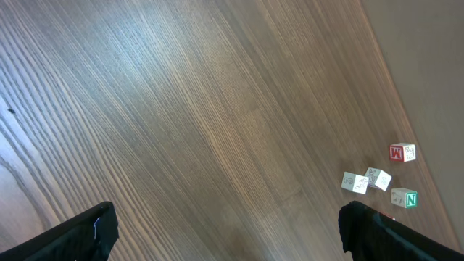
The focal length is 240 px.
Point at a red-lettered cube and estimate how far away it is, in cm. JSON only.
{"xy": [401, 153], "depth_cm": 44.4}
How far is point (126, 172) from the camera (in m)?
0.327
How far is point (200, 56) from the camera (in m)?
0.356
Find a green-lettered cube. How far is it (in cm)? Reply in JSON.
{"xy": [404, 197], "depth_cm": 44.7}
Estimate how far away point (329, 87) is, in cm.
42.6
